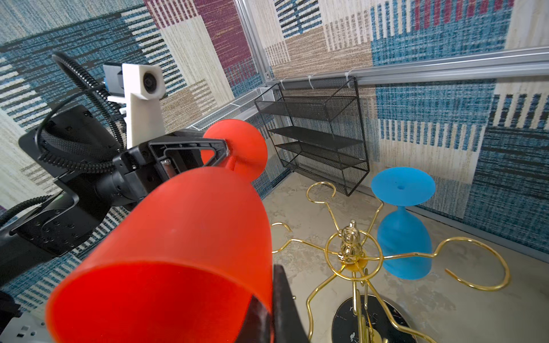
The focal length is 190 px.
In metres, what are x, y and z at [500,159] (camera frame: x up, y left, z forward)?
(0.020, -0.469, 0.395)

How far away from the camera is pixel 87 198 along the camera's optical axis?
236mm

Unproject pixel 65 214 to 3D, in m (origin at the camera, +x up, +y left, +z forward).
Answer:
(-0.049, 0.239, 0.224)

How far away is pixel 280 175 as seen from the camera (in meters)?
0.983

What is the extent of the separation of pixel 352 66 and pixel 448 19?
198 mm

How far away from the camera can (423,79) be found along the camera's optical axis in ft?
1.223

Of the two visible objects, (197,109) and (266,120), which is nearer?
(197,109)

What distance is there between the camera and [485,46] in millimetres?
325

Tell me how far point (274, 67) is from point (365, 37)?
1.198 ft

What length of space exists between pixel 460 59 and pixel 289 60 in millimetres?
458

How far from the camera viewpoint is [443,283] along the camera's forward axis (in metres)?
0.420

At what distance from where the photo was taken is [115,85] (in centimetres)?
20.3

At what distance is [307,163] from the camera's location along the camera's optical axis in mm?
856

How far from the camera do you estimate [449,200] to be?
20.34 inches

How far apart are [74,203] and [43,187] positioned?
1.500 feet

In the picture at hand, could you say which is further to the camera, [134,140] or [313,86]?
[313,86]

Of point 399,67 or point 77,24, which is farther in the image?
point 77,24
